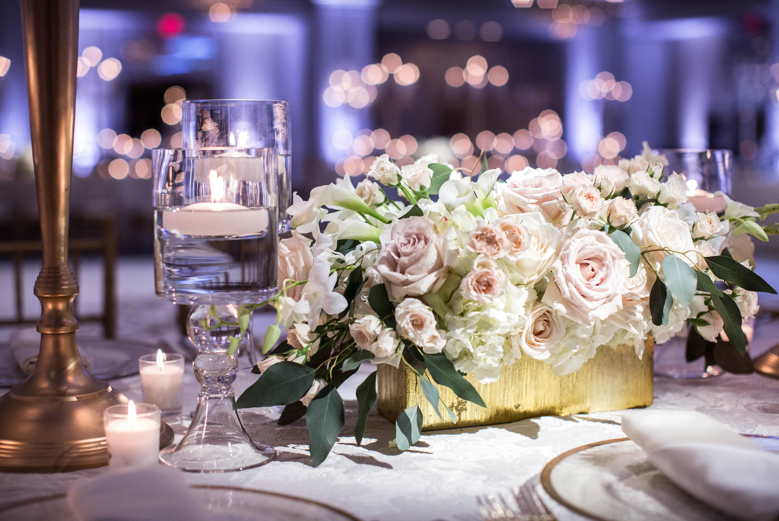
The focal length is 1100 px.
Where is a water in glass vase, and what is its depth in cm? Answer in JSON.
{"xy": [215, 254], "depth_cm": 100.9}
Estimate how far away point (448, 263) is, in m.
1.069
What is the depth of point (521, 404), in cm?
121.1
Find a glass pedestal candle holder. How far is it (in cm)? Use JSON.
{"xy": [215, 280], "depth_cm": 101.0}
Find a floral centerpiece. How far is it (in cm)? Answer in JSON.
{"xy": [491, 279], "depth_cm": 103.4}
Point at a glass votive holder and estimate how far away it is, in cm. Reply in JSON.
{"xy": [132, 435], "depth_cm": 98.5}
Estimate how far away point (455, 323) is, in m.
1.077
